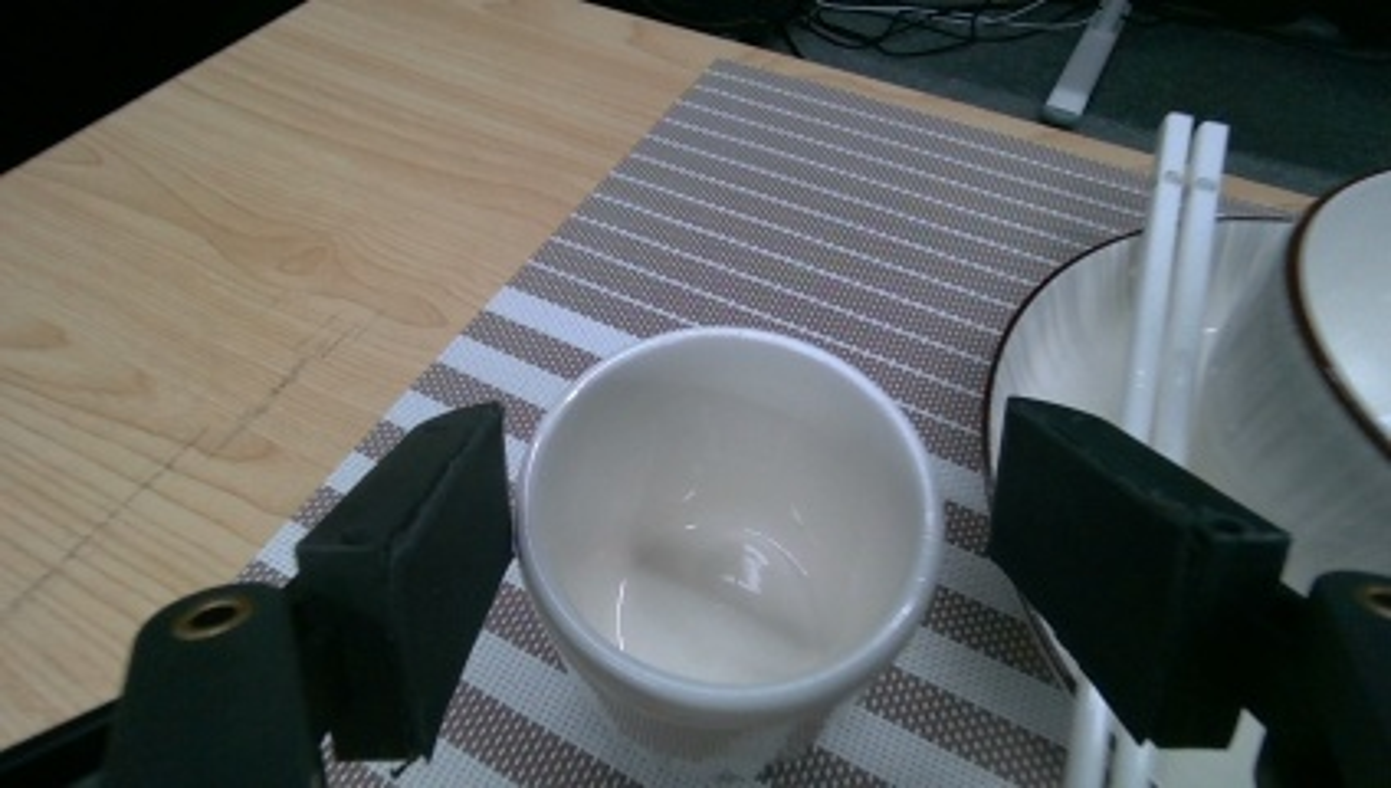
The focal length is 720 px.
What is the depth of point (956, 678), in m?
0.155
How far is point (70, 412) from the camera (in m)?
0.195
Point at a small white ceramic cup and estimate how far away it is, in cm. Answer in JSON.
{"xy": [733, 507], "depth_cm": 13.1}
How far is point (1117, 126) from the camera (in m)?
1.395
